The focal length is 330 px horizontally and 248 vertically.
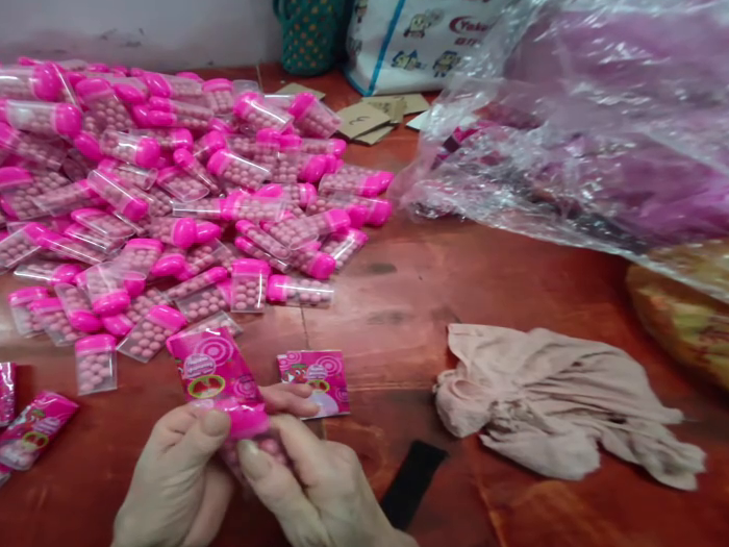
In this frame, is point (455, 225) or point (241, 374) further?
point (455, 225)

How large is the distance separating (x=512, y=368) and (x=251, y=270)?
265 millimetres

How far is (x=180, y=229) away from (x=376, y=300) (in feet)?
0.734

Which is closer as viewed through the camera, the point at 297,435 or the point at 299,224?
the point at 297,435

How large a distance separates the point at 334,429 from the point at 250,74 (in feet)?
2.398

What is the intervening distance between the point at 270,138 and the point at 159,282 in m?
0.249

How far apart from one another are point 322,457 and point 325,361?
0.455 ft

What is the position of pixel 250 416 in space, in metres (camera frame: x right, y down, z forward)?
(-0.059, 0.100, 0.159)

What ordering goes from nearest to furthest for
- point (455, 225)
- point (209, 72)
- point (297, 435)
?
1. point (297, 435)
2. point (455, 225)
3. point (209, 72)

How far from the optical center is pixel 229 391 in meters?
0.165

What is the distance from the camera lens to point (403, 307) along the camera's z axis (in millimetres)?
361

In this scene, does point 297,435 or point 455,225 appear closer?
point 297,435

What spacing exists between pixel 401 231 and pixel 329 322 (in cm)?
17.2

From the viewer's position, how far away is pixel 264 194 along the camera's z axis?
0.352 metres

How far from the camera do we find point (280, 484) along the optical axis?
151 mm

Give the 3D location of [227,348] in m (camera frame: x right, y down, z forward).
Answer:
(-0.078, 0.058, 0.175)

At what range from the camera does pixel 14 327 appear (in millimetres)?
248

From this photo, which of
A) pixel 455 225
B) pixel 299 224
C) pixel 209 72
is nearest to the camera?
pixel 299 224

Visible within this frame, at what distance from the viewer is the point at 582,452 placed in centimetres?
29.6

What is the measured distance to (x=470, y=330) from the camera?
1.175 ft

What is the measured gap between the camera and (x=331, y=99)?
1.805 feet

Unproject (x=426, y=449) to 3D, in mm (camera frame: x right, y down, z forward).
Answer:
(48, 193, 288)

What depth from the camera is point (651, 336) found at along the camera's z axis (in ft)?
1.315
